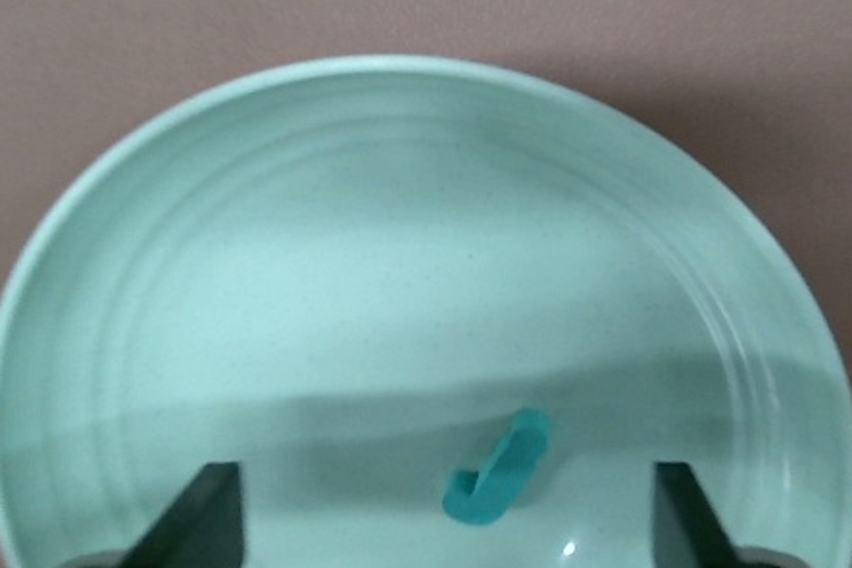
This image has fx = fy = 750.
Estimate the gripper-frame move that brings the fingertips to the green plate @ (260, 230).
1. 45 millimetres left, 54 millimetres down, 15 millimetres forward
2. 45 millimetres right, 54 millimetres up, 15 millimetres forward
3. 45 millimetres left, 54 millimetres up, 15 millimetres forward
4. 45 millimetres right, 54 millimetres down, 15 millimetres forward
3
